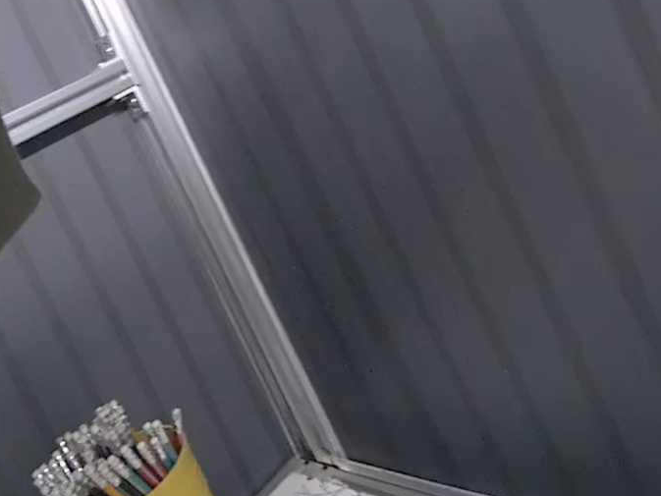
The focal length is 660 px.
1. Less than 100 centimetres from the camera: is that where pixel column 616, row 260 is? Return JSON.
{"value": true}
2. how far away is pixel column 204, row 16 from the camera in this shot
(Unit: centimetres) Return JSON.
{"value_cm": 59}
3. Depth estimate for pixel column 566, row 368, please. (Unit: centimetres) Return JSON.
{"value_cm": 56}
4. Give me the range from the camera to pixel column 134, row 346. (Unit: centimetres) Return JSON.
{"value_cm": 67}
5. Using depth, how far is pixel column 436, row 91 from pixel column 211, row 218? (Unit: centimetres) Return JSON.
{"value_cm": 31}
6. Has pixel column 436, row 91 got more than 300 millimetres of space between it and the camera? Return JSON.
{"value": true}
